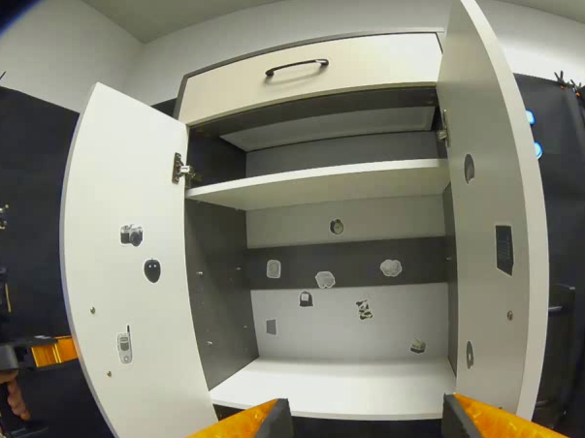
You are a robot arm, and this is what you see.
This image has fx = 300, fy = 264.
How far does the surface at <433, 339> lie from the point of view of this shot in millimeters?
441

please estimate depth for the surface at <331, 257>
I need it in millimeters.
526

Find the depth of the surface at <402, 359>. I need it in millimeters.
448

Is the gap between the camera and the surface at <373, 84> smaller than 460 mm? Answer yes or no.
yes

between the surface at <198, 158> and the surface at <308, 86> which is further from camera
surface at <198, 158>

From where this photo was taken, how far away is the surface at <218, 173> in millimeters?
513

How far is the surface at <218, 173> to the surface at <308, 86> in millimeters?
244

